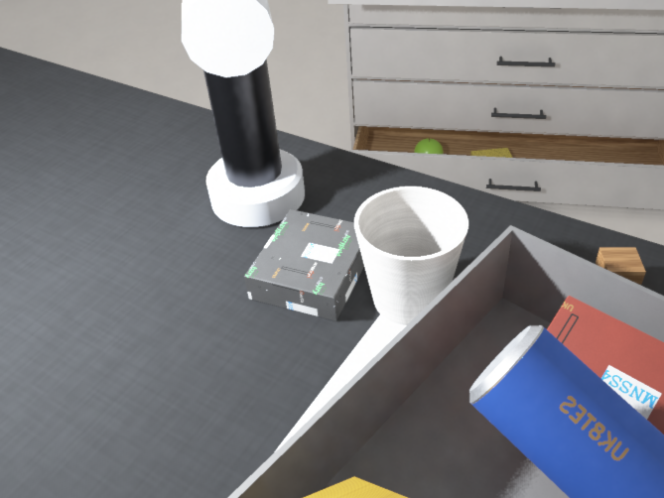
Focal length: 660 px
Question: At what distance from the camera does the box near (308, 265) appear? Report lengths in centimetres. Leave out the unit.
Answer: 53.4

Question: does the camera sit more than 70 cm from the cup near (409, 234)
Answer: No

Question: What's the camera's distance to the surface at (343, 256)? Report lengths in centimetres. Leave out the unit.
Answer: 53.9

Question: Tell me the distance from the viewpoint to the surface at (582, 337). Report lengths in centimetres. Leave out the unit.
Answer: 38.8

Question: What is the distance between the cup near (409, 234) and the surface at (582, 337), measured point to point? Report lengths in centimetres. Leave out the unit.
Answer: 18.0

Question: How far does the surface at (486, 12) lie from the point of view of this shot? Report lengths in centimetres. Leave out the unit.
Answer: 153.0

Question: In this picture, how far from the camera is the surface at (334, 443)? Report lengths in centimetres. Leave out the unit.
Answer: 40.4

